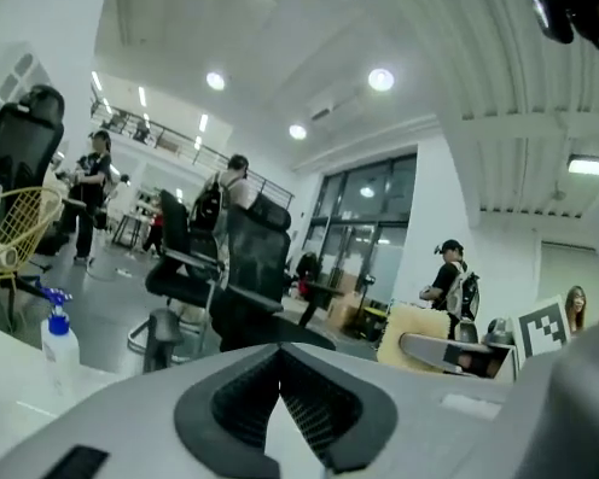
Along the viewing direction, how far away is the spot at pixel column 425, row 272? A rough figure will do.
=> approx. 2.80 metres
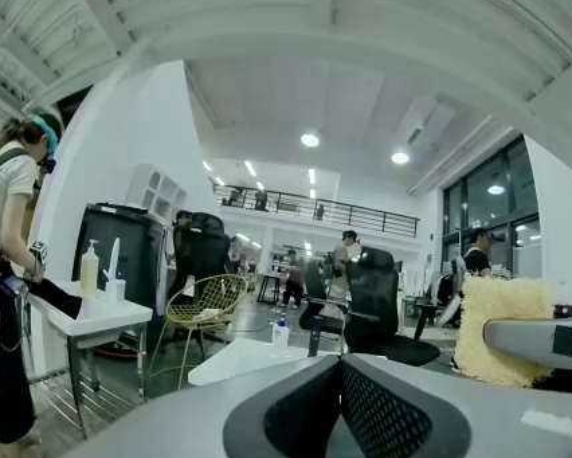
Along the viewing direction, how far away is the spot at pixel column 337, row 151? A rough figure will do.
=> approx. 6.57 metres
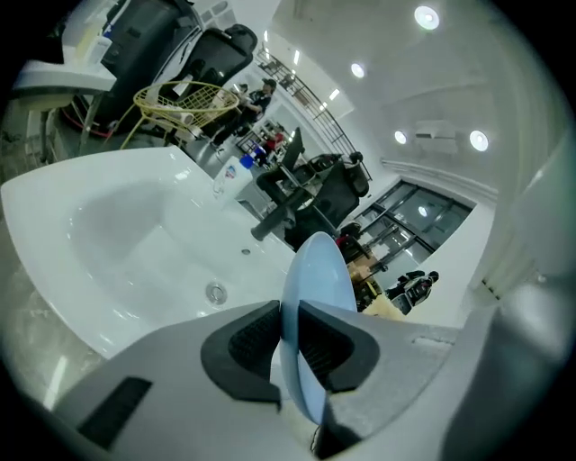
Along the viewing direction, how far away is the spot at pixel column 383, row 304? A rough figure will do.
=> approx. 0.21 metres
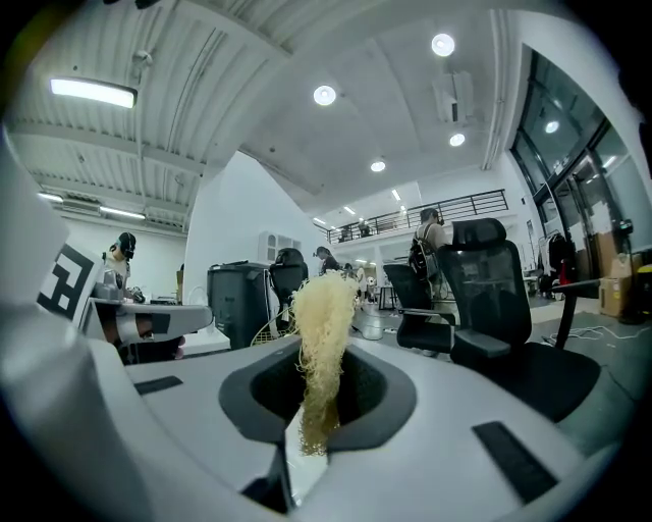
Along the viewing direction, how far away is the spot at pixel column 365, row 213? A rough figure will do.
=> approx. 6.56 metres
